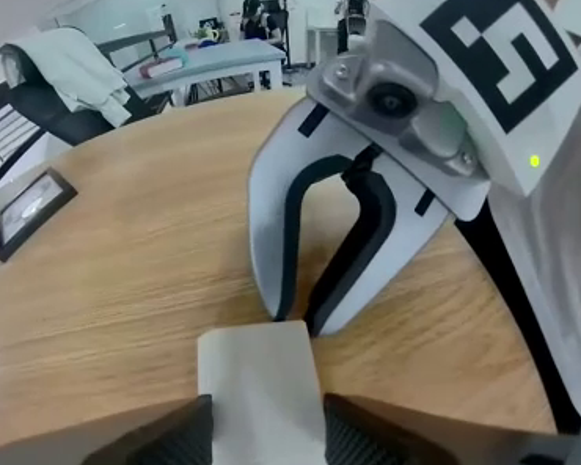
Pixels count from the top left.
Please report the distance between the lens and point (256, 96). A rough figure will do. Say it as you would aloud.
Answer:
forty-six centimetres
Which one's nearer, point (281, 360) or point (399, 410)?
Answer:
point (399, 410)
Is it point (453, 357) or point (310, 379) that's farther from the camera?
Answer:
point (453, 357)
